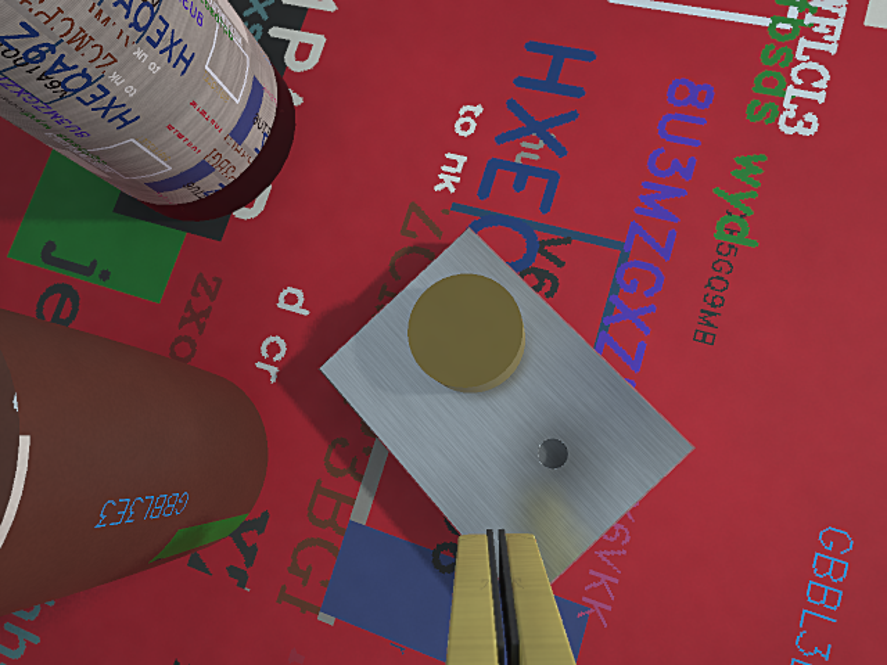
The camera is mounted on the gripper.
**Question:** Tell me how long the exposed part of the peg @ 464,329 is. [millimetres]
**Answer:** about 14 millimeters

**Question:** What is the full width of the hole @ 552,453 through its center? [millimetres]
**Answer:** about 8 millimeters

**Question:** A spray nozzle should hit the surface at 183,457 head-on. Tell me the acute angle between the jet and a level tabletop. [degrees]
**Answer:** about 1 degree

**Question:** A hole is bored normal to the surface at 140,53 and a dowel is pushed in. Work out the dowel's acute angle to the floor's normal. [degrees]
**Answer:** about 90 degrees

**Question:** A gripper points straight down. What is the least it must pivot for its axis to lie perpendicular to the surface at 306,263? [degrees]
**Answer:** about 0 degrees

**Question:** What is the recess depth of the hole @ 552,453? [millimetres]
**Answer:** about 5 millimeters

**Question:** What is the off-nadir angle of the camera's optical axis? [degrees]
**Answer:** about 15 degrees

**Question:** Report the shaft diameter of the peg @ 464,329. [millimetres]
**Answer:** about 30 millimeters

